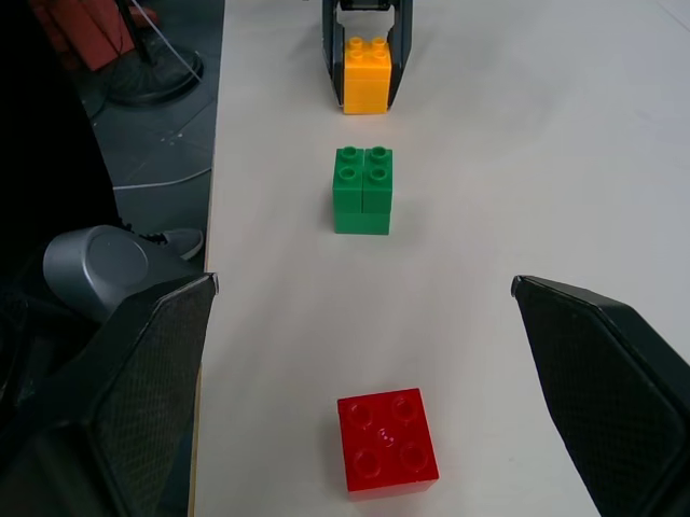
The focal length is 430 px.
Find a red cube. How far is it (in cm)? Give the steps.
Position in the image: (386, 438)
Edge pixels: (342, 447), (429, 435)
Size in the image = sqrt((429 - 342)^2 + (447 - 435)^2) = 88 px
Actual size ≈ 3.0 cm
Distance from the camera = focal length * actual size / size in the image = 430 * 3.0 / 88 = 14.7 cm
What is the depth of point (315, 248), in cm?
23.8
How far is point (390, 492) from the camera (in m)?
0.15
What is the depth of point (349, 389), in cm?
18.9
